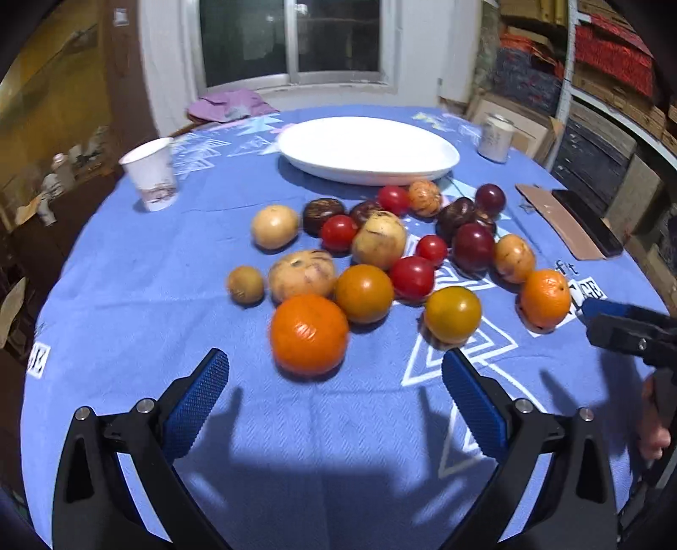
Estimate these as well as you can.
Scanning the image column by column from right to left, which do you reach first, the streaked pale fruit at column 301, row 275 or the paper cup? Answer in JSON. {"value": "the streaked pale fruit"}
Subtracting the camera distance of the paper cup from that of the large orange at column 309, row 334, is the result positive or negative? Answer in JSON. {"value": "negative"}
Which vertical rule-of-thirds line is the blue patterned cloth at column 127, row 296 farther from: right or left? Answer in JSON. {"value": "right"}
